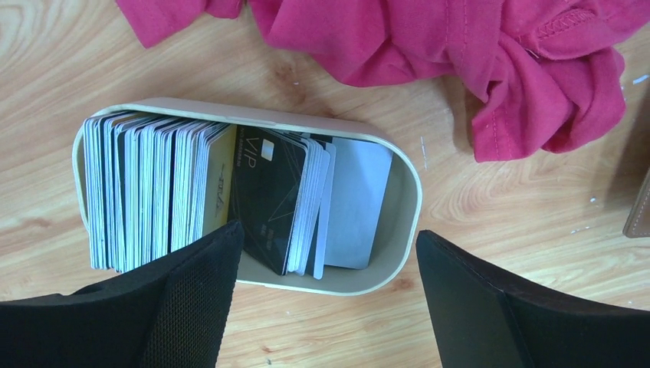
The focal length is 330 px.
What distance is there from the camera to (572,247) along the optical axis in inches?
9.41

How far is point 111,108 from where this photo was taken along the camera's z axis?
0.534ft

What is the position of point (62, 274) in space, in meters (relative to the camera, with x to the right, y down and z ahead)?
(-0.211, 0.068, 0.257)

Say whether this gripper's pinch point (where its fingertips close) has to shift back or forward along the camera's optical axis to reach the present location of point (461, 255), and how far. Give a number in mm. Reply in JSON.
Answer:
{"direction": "back", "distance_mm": 47}

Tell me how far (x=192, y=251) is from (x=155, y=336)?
0.033m

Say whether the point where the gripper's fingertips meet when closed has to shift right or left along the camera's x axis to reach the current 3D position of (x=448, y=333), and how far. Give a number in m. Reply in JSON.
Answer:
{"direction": "right", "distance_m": 0.039}

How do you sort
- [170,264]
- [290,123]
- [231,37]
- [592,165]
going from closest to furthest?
[170,264] → [290,123] → [231,37] → [592,165]

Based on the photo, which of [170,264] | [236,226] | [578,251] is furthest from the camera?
[578,251]

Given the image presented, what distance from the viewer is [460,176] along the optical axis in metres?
0.220

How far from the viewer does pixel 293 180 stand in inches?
7.30

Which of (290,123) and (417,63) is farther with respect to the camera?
(290,123)

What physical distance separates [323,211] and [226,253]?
7.5 centimetres

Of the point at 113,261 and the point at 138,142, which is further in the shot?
the point at 113,261

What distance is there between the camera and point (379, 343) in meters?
0.278

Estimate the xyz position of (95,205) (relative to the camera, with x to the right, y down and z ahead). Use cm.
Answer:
(-11.9, 0.9, 16.6)

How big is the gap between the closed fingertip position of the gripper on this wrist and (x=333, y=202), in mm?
54

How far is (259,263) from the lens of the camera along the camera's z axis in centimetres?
21.7

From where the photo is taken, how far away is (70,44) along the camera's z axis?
0.194m

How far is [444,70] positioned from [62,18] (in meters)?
0.214

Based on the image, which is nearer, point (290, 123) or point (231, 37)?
point (290, 123)

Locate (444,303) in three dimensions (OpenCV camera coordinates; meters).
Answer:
(0.038, 0.039, 0.110)

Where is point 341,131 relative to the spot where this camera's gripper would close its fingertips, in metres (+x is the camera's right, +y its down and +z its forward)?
(0.006, -0.046, 0.017)

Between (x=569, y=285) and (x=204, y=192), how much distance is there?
272 millimetres

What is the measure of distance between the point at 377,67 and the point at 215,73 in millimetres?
102

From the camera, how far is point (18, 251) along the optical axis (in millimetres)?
250

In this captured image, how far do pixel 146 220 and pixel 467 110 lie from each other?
0.193m

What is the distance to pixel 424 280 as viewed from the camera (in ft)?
0.441
